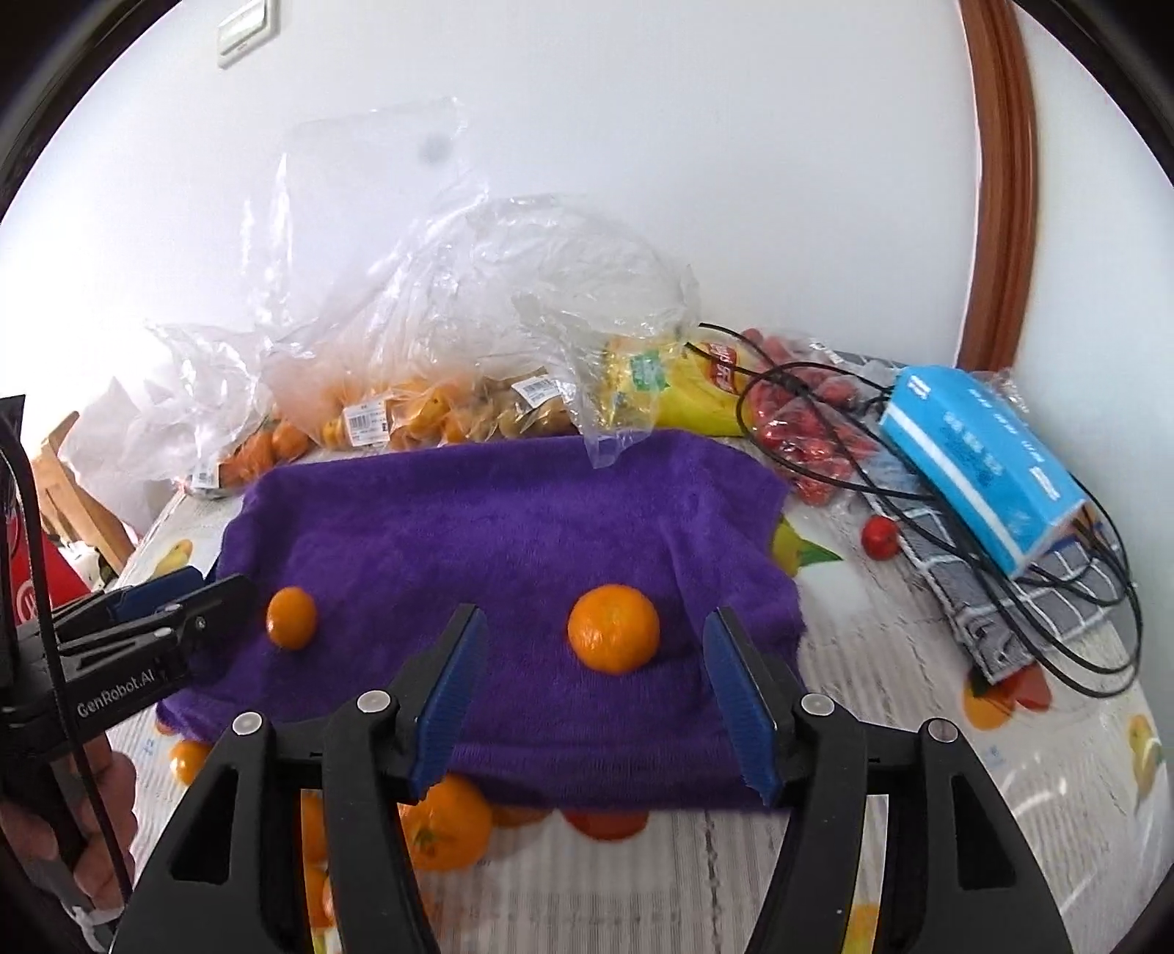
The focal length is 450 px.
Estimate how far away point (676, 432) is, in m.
0.287
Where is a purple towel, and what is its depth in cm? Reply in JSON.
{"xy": [515, 528], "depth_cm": 28.3}
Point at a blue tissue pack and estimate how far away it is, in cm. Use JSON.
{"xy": [947, 442], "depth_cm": 22.9}
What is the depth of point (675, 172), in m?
0.326
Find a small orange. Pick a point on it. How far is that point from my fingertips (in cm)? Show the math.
Where the fingertips would meet: at (599, 624), depth ≈ 12.9 cm
Small orange: at (613, 627), depth ≈ 18.8 cm
Forward = object depth - fingertip depth = 18.8 - 12.9 = 5.9 cm
Right of the fingertips ≈ 0.7 cm
Down from the fingertips ≈ 1.8 cm
Total distance = sqrt(forward^2 + right^2 + down^2) = sqrt(5.9^2 + 0.7^2 + 1.8^2) = 6.2 cm
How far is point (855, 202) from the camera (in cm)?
32.3
